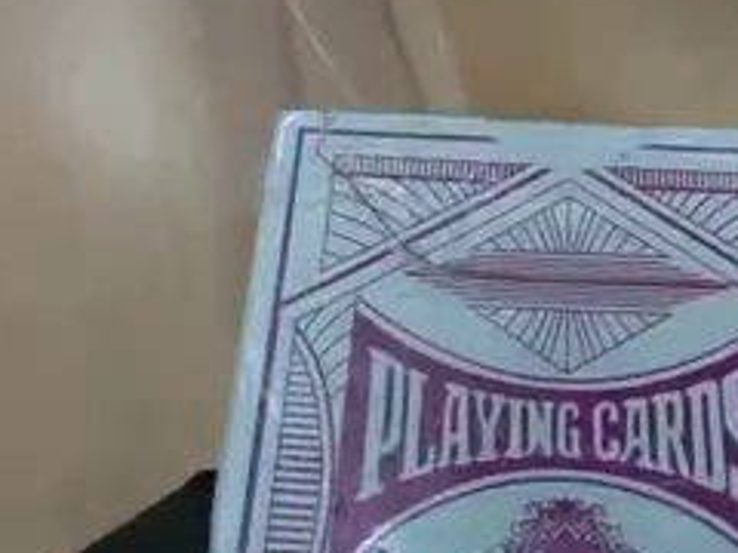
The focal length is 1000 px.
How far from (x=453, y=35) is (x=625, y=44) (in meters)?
0.023

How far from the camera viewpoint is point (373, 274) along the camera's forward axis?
98 millimetres

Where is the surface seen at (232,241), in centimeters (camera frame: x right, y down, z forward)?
(-1.6, -0.4, 12.1)

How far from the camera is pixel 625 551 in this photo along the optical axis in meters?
0.084

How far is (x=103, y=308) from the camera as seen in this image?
117 millimetres

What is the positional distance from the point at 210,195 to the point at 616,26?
5.9cm

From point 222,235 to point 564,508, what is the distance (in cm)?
5.5

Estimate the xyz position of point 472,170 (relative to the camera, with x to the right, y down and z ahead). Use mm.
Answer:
(11, -11, 102)

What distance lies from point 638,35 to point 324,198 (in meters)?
0.058

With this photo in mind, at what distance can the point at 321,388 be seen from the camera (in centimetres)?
9.3

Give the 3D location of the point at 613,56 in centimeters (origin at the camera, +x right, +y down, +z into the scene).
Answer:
(3.3, -2.9, 13.3)

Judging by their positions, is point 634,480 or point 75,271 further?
point 75,271

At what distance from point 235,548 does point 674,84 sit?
0.277 feet

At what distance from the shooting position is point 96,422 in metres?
0.111

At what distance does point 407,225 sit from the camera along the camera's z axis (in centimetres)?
10.0

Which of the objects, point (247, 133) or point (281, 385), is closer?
point (281, 385)

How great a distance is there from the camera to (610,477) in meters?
0.087

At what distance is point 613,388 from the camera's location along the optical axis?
0.091m

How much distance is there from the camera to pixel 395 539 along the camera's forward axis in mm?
86

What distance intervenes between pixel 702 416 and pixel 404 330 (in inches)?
1.14

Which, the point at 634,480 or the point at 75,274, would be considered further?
the point at 75,274
